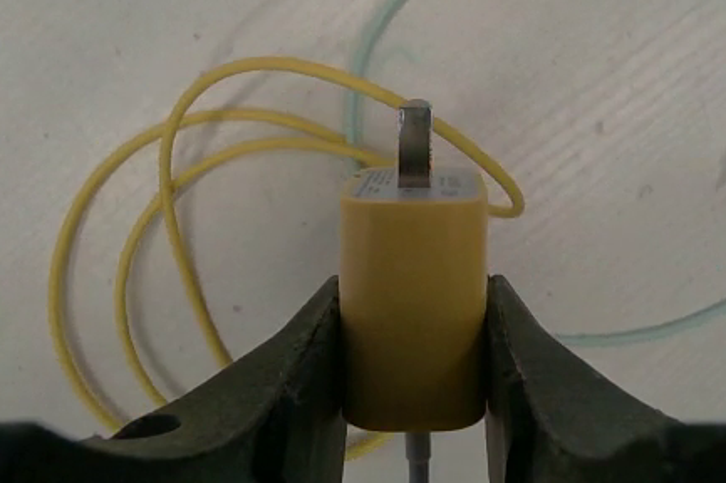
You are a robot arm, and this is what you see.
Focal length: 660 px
The z-distance from the camera to the yellow plug near (411, 220) is 11.3 cm.
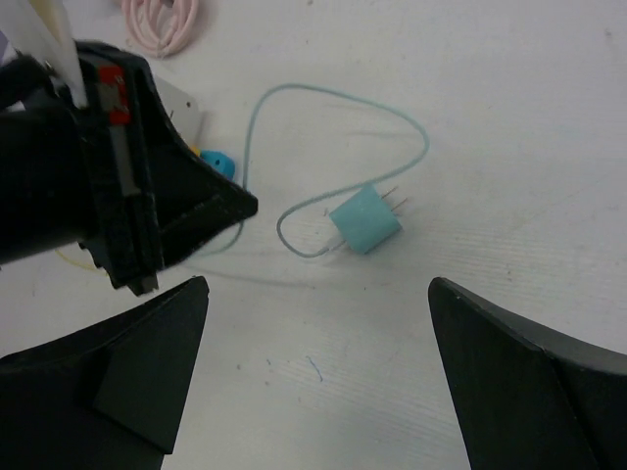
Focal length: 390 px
The z-distance from the camera to the blue block near (364, 220) is 30.0 cm.
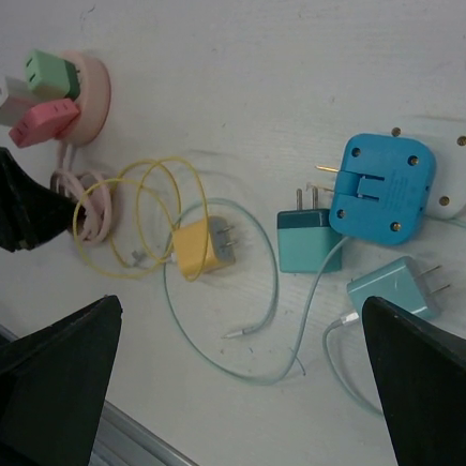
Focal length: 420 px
The z-distance from the camera to the pink charger near (47, 119) is 40.7 cm.
